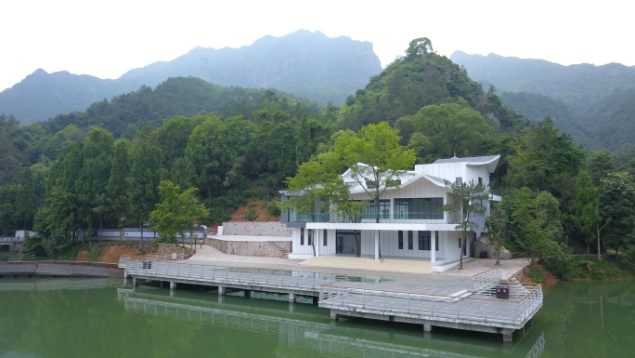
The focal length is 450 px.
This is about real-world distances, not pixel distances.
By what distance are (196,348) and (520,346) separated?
1089 cm

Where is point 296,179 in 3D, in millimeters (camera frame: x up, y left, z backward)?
(-63, 1425, -30672)

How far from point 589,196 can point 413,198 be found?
41.0ft

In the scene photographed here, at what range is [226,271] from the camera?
23.6 meters

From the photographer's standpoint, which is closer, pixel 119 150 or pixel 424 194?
pixel 424 194

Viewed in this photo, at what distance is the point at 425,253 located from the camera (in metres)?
27.8

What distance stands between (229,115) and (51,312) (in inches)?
1811

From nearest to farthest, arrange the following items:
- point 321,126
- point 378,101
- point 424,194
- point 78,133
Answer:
1. point 424,194
2. point 321,126
3. point 378,101
4. point 78,133

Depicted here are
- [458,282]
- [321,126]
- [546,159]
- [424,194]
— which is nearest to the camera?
[458,282]

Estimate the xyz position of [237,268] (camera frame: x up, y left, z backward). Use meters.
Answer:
(-4.80, 4.33, -24.22)

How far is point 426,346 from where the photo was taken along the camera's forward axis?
1468 cm

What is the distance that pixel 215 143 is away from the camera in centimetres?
4819

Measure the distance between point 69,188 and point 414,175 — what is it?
29512mm

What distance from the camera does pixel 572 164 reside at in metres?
34.8

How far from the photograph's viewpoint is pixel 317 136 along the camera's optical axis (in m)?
50.0

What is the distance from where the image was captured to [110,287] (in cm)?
2769

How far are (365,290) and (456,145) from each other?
98.4ft

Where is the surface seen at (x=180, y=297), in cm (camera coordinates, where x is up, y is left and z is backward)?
(-637, 740, -2430)

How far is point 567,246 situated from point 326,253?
51.8ft

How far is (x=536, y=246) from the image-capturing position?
1017 inches

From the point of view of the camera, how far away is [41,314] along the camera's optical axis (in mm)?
21594

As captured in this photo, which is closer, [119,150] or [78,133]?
[119,150]

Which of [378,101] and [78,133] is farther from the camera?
[78,133]
